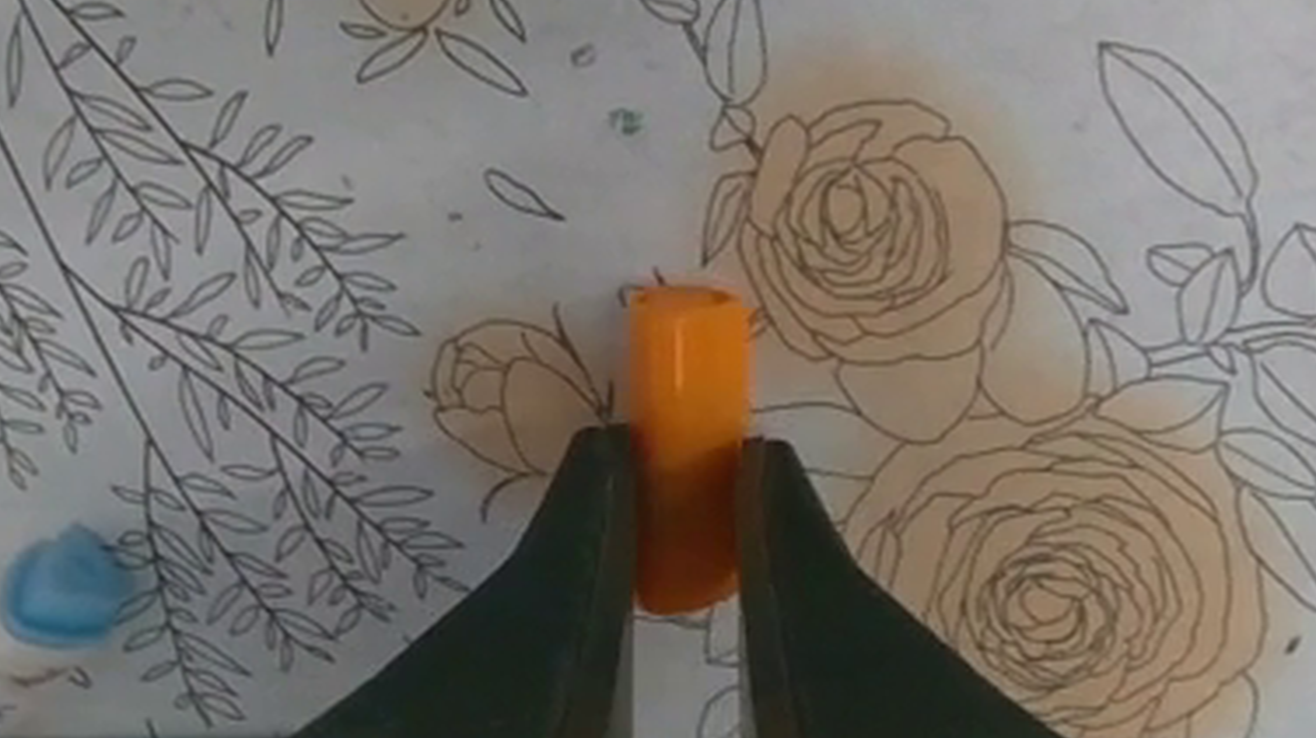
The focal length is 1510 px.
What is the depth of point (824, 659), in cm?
8.8
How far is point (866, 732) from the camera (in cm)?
7.6
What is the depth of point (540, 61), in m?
0.15
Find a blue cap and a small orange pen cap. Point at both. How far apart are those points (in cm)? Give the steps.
Blue cap: at (64, 585), depth ≈ 15.9 cm
Small orange pen cap: at (684, 389), depth ≈ 14.1 cm
Offset in the image plane ≈ 7.0 cm
Depth offset = 15.9 - 14.1 = 1.8 cm
Straight-line distance = √(offset in the image plane² + depth offset²) = √(7.0² + 1.8²) = 7.2 cm
